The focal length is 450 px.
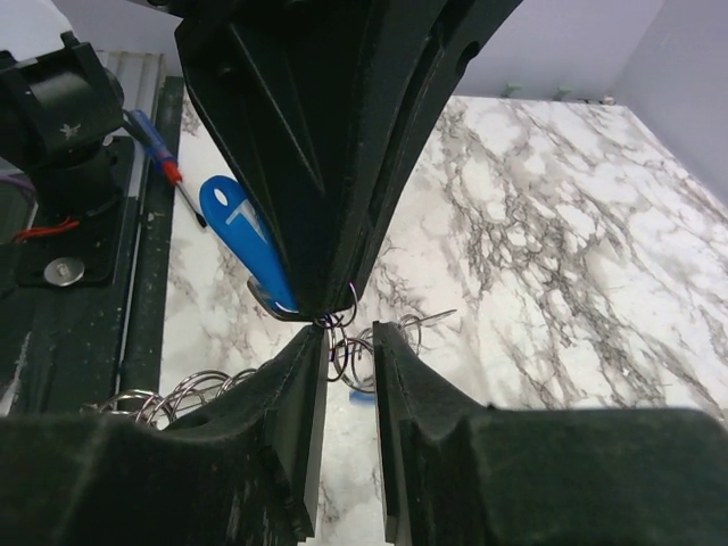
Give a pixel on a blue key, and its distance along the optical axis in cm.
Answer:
[241,233], 12.6 cm

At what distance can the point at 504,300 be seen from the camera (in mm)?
435

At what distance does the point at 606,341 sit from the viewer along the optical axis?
1.392ft

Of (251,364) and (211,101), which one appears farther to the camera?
(251,364)

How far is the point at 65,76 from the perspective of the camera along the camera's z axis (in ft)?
1.021

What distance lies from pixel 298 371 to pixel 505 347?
0.332 metres

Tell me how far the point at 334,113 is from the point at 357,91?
0.47 inches

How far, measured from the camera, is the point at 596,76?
0.770 meters

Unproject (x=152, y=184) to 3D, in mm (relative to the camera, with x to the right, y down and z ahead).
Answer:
(-223, -95, 461)

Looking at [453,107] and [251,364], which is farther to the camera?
[453,107]

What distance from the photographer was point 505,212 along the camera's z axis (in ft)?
1.706

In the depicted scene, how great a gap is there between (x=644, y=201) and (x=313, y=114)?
0.606m

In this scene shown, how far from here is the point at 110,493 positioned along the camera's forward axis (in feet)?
0.119

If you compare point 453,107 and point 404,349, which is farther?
point 453,107

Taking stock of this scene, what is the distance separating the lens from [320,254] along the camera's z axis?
123 mm

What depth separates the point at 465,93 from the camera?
742mm

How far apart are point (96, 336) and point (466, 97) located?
58.7cm

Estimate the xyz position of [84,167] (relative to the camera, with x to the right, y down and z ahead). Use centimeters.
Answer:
(-23.5, -9.0, 36.7)
